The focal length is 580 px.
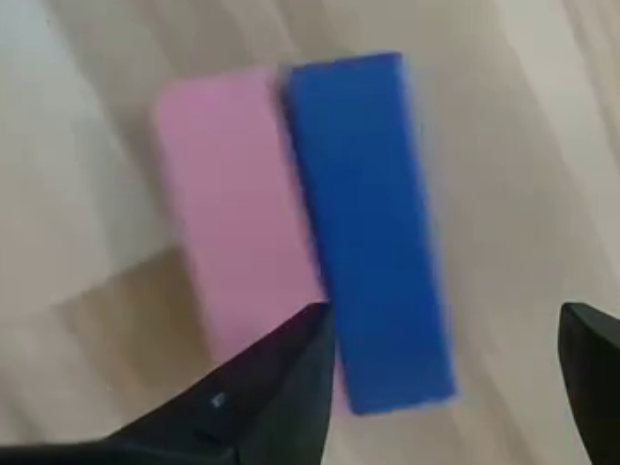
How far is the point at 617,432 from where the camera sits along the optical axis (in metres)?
0.078

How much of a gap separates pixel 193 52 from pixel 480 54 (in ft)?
0.214

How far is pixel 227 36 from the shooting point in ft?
0.437

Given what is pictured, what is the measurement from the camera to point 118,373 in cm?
14.5

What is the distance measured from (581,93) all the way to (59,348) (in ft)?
0.450

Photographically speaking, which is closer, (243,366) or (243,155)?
(243,366)

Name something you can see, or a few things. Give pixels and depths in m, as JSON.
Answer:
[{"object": "pink block", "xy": [230, 198], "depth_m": 0.119}, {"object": "blue block", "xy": [369, 227], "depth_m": 0.119}]

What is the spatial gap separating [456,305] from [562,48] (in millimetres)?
67

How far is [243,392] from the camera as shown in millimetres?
71

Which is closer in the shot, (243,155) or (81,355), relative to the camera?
(243,155)

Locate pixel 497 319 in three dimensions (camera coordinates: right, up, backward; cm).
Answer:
(4.7, -2.2, -13.9)

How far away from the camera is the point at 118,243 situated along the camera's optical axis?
14.1 centimetres

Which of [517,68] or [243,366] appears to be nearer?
[243,366]

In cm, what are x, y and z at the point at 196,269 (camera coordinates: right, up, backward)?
(-2.2, -0.7, -12.2)

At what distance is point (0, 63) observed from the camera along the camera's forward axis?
137 mm

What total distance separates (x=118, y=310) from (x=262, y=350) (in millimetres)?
69

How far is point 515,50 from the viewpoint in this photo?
0.425ft

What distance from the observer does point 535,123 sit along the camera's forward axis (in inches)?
5.18
